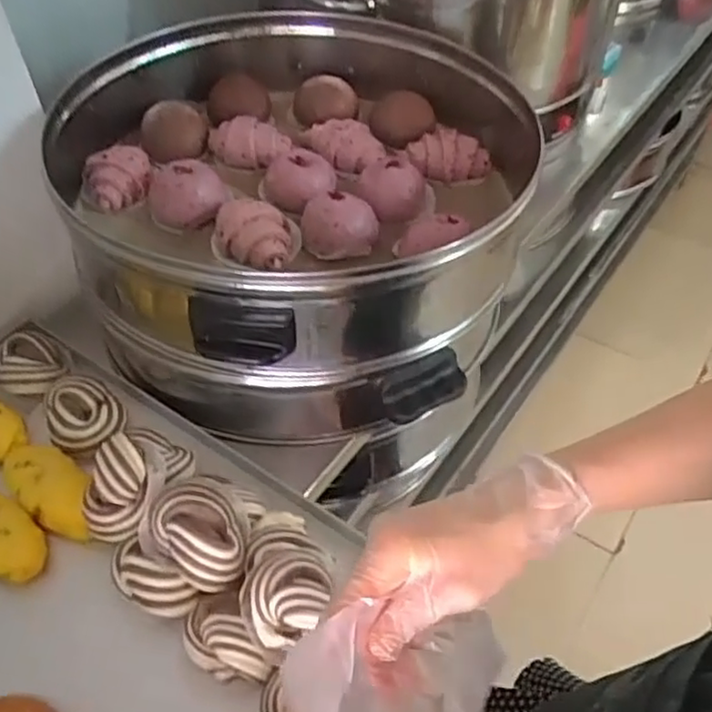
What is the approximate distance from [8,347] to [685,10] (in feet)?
4.980

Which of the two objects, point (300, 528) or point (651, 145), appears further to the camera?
point (651, 145)

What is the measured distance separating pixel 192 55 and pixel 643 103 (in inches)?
32.67

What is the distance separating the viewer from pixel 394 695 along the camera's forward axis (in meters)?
0.347

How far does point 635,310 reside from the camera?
79.47 inches

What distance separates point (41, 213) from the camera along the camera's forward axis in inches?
30.42

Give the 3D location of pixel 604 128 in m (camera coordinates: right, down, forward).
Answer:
(0.417, -0.379, 1.146)

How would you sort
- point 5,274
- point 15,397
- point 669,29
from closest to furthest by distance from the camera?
1. point 15,397
2. point 5,274
3. point 669,29

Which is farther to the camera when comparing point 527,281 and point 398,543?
point 527,281

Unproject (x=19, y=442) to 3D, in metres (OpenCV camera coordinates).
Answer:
(-0.344, 0.089, 0.681)

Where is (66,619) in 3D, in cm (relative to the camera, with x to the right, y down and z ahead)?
(-30.9, 28.1, 69.6)

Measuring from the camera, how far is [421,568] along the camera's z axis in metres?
0.334

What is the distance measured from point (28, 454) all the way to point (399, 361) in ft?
1.216

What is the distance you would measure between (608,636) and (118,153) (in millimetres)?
1016

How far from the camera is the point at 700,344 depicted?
6.822ft

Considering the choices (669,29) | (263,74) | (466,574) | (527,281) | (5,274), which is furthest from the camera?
(669,29)

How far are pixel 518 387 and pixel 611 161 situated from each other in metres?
0.449

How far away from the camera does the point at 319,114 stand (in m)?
0.917

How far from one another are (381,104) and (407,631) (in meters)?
0.729

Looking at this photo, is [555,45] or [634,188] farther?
[634,188]

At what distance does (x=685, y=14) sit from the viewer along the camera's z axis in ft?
4.920

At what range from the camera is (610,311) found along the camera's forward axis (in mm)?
1981

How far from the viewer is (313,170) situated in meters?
0.763
